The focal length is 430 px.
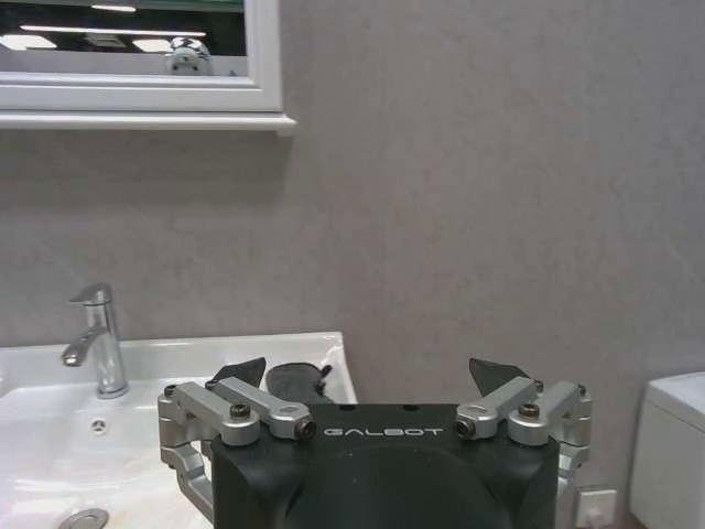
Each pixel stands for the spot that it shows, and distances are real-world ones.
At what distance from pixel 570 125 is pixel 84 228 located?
92.6 centimetres

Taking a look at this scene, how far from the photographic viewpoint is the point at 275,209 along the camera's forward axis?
791 millimetres

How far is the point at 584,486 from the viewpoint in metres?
0.988

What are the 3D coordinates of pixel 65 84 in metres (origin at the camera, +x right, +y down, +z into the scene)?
(-0.399, -0.261, 0.604)

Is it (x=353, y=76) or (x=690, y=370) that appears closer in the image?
(x=353, y=76)

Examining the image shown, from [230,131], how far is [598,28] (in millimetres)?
715

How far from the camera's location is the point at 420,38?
766 millimetres

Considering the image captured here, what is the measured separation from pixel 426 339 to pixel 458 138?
40.3 centimetres

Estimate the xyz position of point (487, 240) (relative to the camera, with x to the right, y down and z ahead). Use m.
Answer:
(0.281, -0.054, 0.856)

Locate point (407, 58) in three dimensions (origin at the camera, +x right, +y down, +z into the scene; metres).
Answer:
(0.109, -0.377, 0.770)

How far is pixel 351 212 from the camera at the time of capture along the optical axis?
2.661 ft

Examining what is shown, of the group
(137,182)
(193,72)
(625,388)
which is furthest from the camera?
(625,388)

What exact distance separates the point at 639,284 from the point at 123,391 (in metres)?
1.048

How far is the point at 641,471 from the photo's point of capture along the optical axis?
965 mm

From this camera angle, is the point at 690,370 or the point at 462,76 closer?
the point at 462,76

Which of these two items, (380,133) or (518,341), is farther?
(518,341)

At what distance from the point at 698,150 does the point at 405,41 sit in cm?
65.1

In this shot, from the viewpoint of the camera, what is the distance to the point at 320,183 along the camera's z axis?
793mm

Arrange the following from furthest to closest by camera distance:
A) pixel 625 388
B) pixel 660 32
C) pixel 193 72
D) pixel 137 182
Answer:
pixel 625 388, pixel 660 32, pixel 137 182, pixel 193 72

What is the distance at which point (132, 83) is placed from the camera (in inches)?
24.21

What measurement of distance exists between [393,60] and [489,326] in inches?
21.84

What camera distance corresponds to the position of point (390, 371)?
2.909 ft

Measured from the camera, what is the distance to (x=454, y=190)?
828 millimetres
